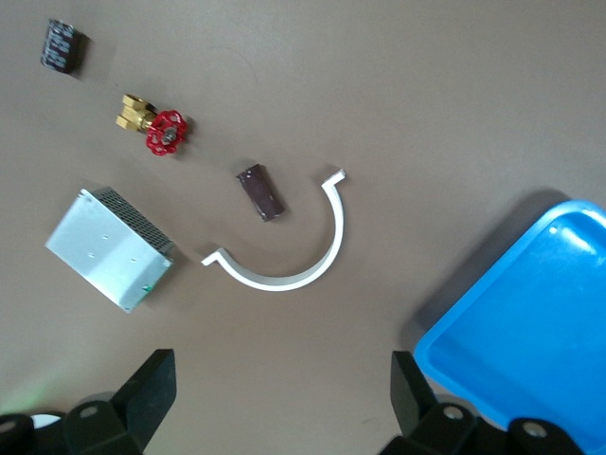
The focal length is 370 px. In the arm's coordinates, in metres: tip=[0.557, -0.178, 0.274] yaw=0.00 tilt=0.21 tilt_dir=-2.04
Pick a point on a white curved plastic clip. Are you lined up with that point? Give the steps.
White curved plastic clip: pixel (304, 278)
Spot straight below the gripper: (319, 219)
Offset right in the image ≈ -0.017 m
Offset up in the image ≈ -0.066 m
Image right, in the arm's axes = (cos(yaw), sin(yaw)) = (cos(0.00), sin(0.00)) = (1.000, 0.000)
Image up, in the arm's axes = (-sin(yaw), cos(yaw)) = (0.000, 1.000)
Move = offset right × image right + offset up × image up = -0.017 × (1.000, 0.000) + (-0.066) × (0.000, 1.000) = (-0.017, -0.066) m
Target = tip + move = (0.557, -0.178) + (-0.017, -0.066) = (0.540, -0.244) m
Length of the move = √((-0.017)² + (-0.066)²) = 0.068 m
Lined up (within 0.02 m)? 0.068 ≥ 0.02, so no
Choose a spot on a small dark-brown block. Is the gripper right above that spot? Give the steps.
Small dark-brown block: pixel (260, 193)
Spot straight below the gripper: (319, 219)
Offset right in the image ≈ -0.063 m
Offset up in the image ≈ 0.036 m
Image right, in the arm's axes = (cos(yaw), sin(yaw)) = (cos(0.00), sin(0.00)) = (1.000, 0.000)
Image up, in the arm's axes = (-sin(yaw), cos(yaw)) = (0.000, 1.000)
Move = offset right × image right + offset up × image up = -0.063 × (1.000, 0.000) + 0.036 × (0.000, 1.000) = (-0.063, 0.036) m
Target = tip + move = (0.557, -0.178) + (-0.063, 0.036) = (0.494, -0.142) m
Length of the move = √((-0.063)² + 0.036²) = 0.073 m
Lined up (within 0.02 m)? 0.073 ≥ 0.02, so no
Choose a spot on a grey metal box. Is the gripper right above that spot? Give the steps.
Grey metal box: pixel (110, 249)
Spot straight below the gripper: (319, 219)
Offset right in the image ≈ -0.247 m
Offset up in the image ≈ -0.028 m
Image right, in the arm's axes = (cos(yaw), sin(yaw)) = (cos(0.00), sin(0.00)) = (1.000, 0.000)
Image up, in the arm's axes = (-sin(yaw), cos(yaw)) = (0.000, 1.000)
Move = offset right × image right + offset up × image up = -0.247 × (1.000, 0.000) + (-0.028) × (0.000, 1.000) = (-0.247, -0.028) m
Target = tip + move = (0.557, -0.178) + (-0.247, -0.028) = (0.310, -0.206) m
Length of the move = √((-0.247)² + (-0.028)²) = 0.249 m
Lined up (within 0.02 m)? 0.249 ≥ 0.02, so no
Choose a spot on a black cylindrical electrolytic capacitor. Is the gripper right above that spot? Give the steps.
Black cylindrical electrolytic capacitor: pixel (60, 47)
Spot straight below the gripper: (319, 219)
Offset right in the image ≈ -0.269 m
Offset up in the image ≈ 0.194 m
Image right, in the arm's axes = (cos(yaw), sin(yaw)) = (cos(0.00), sin(0.00)) = (1.000, 0.000)
Image up, in the arm's axes = (-sin(yaw), cos(yaw)) = (0.000, 1.000)
Move = offset right × image right + offset up × image up = -0.269 × (1.000, 0.000) + 0.194 × (0.000, 1.000) = (-0.269, 0.194) m
Target = tip + move = (0.557, -0.178) + (-0.269, 0.194) = (0.288, 0.016) m
Length of the move = √((-0.269)² + 0.194²) = 0.332 m
Lined up (within 0.02 m)? 0.332 ≥ 0.02, so no
